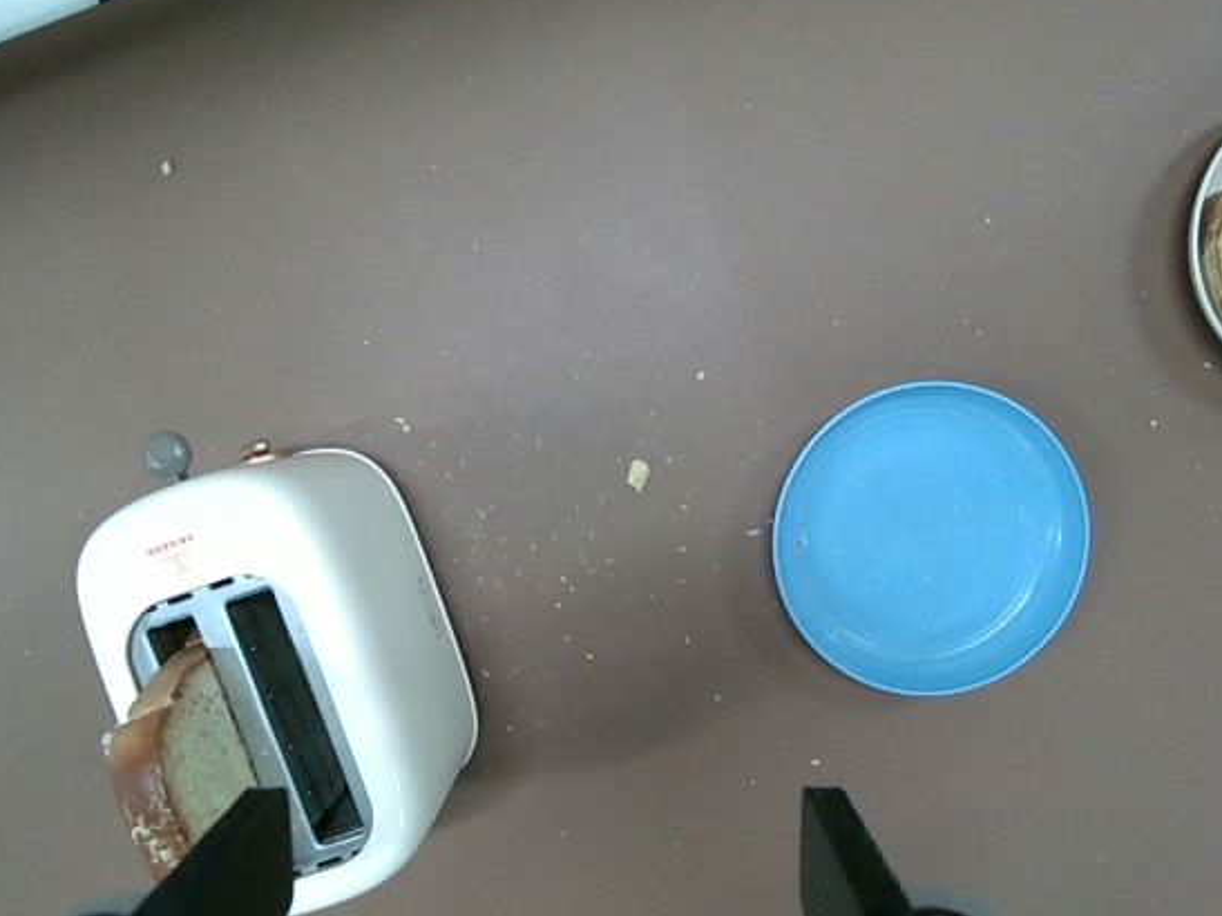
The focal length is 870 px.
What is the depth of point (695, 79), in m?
0.541
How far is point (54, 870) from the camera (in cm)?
59.3
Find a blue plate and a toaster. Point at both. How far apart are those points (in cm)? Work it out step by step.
Blue plate: pixel (932, 514), depth ≈ 55.5 cm
Toaster: pixel (287, 557), depth ≈ 40.8 cm
Gap in the image plane ≈ 36.1 cm
Depth gap = 55.5 - 40.8 = 14.7 cm
Total distance = √(gap in the image plane² + depth gap²) = √(36.1² + 14.7²) = 39.0 cm
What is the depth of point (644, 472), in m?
0.562
